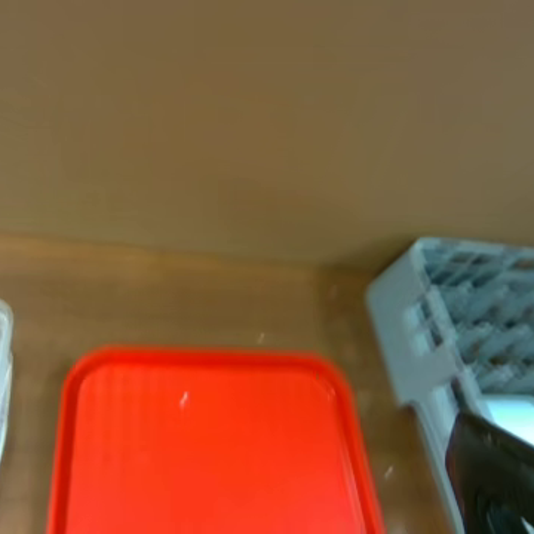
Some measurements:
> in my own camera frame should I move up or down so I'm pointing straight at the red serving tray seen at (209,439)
Down, as the camera sees it.
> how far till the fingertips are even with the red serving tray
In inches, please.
Around 10.8 inches forward.
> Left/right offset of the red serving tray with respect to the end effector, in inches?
0.3 inches left, roughly.
